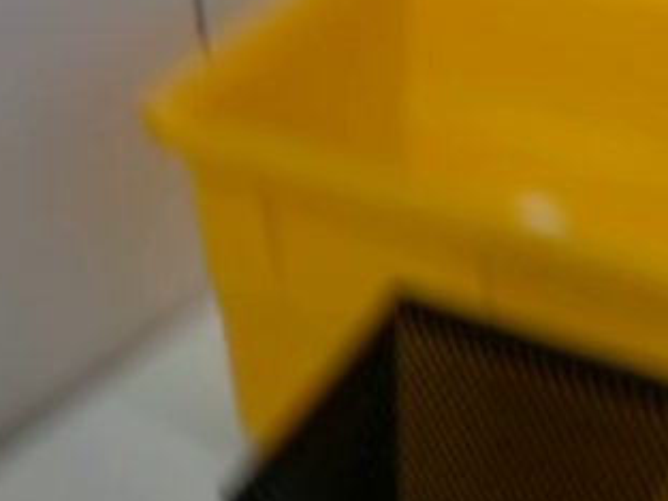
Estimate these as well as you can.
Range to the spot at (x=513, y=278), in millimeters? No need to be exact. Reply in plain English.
It's 300 millimetres away.
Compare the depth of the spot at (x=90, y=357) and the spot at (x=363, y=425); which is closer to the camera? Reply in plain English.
the spot at (x=363, y=425)
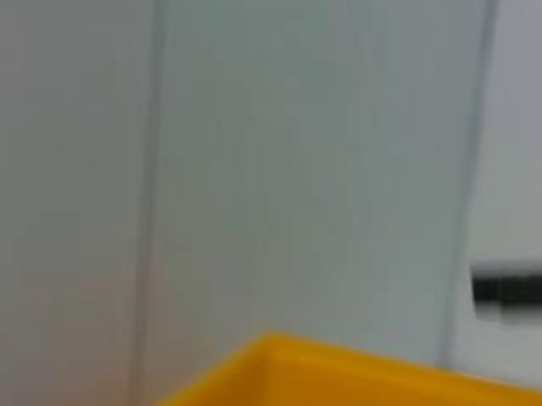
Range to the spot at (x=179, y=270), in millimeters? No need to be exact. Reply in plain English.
It's 499 millimetres away.
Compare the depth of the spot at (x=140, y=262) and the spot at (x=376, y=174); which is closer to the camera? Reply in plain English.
the spot at (x=140, y=262)
